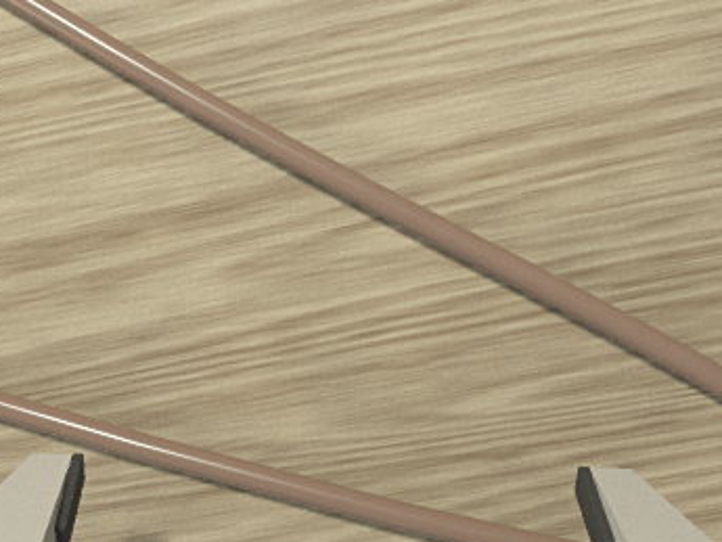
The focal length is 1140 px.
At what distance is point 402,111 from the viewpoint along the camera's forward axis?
0.686 feet

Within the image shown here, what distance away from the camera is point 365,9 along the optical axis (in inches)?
8.17

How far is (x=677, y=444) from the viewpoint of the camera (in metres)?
0.213

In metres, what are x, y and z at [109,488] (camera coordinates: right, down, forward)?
(-0.049, 0.042, 0.220)

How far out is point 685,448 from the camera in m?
0.213

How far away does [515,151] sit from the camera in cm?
20.9

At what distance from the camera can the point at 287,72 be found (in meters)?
0.210

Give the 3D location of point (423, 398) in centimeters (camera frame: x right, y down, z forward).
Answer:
(1.1, 2.4, 21.5)

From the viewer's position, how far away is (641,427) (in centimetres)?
21.3

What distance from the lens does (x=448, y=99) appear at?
0.684 ft

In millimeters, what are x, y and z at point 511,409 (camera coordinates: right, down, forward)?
(27, 25, 214)

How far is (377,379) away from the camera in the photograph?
215 millimetres
